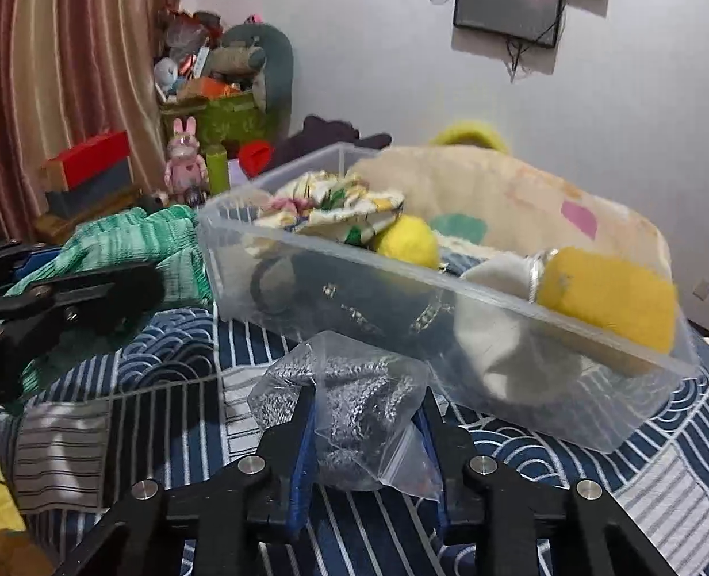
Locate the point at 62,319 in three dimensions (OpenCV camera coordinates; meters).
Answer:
(-0.092, 0.008, 0.084)

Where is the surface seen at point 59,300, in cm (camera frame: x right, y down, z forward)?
(-9.3, 0.2, 8.3)

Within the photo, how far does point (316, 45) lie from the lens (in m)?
1.371

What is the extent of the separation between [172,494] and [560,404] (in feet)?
0.500

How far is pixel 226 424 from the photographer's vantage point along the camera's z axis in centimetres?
16.2

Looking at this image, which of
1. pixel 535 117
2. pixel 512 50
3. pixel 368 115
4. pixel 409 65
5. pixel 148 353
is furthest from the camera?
pixel 368 115

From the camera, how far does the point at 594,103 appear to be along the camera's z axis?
99.7 cm

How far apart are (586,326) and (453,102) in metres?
1.450

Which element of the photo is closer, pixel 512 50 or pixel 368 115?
pixel 512 50

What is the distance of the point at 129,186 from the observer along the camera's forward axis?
36.76 inches

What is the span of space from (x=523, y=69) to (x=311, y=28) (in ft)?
3.130

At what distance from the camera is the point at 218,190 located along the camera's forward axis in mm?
962

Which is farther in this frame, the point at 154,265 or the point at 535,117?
the point at 535,117

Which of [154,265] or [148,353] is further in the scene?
[148,353]

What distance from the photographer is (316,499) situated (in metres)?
0.131

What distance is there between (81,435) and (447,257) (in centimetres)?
29.1

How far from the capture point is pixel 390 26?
1.198 meters

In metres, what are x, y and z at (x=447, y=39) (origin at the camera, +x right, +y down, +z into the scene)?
(0.361, -1.006, 1.137)

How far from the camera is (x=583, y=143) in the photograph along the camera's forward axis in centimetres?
110.8

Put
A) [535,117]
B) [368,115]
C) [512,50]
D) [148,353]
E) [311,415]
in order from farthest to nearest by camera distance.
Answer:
[368,115] → [535,117] → [512,50] → [148,353] → [311,415]

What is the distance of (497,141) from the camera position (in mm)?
1280

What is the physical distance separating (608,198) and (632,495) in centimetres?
147.4

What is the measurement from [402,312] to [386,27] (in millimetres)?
1543
